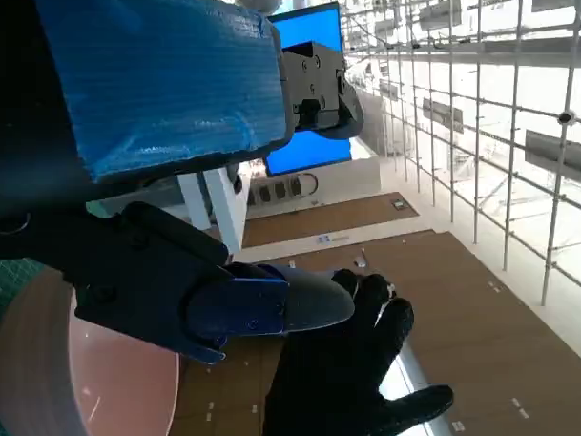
**Question:** Can you tell how far the surface at (570, 19) is from the camera?
**Answer:** 8.0 ft

**Question:** Which of the surface at (557, 365) and the surface at (393, 275) is at the greater distance from the camera?
**Answer:** the surface at (393, 275)

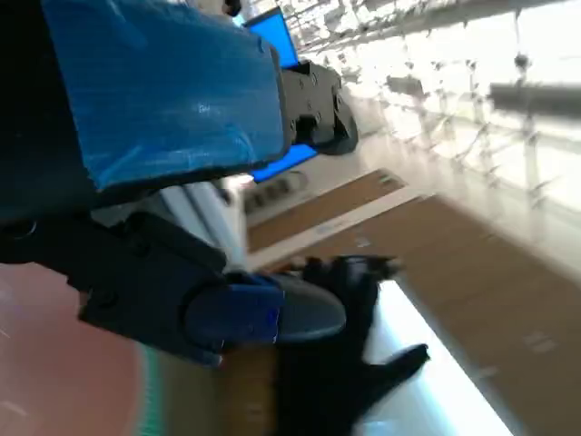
**Question:** Can you tell how far the surface at (72, 376) is from the camera?
**Answer:** 1.0 ft

**Question:** Which of the surface at (308, 183) and the surface at (263, 390) is at the greater distance from the camera?
**Answer:** the surface at (308, 183)

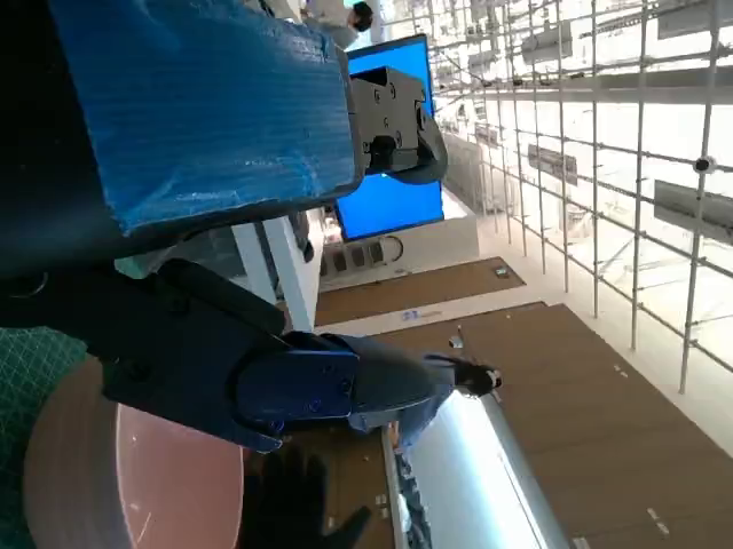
**Question:** Can you tell how far the surface at (353, 248) is from the camera?
**Answer:** 16.2 ft

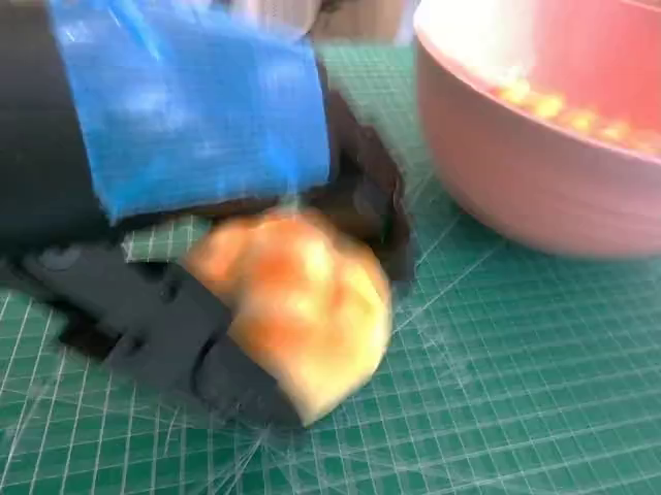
**Question:** Can you tell how far the surface at (570, 73) is from the camera?
**Answer:** 0.9 ft

